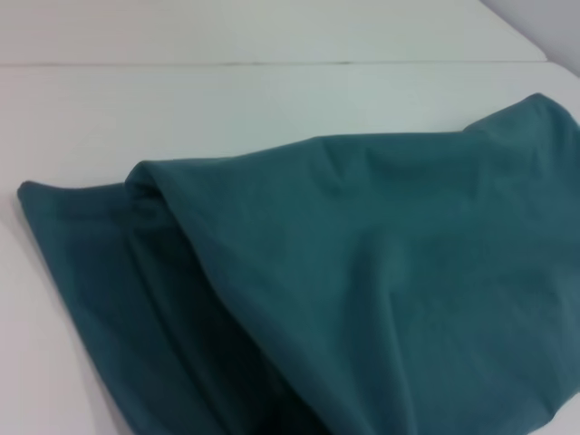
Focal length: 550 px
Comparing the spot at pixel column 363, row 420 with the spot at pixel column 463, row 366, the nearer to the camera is the spot at pixel column 363, row 420.
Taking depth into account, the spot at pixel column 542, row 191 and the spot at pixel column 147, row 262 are 35.5 centimetres apart.
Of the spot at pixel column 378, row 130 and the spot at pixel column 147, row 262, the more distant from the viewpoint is the spot at pixel column 378, row 130.
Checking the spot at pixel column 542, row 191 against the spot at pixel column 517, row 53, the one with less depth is the spot at pixel column 542, row 191.
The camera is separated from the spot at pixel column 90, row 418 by 22.8 centimetres.
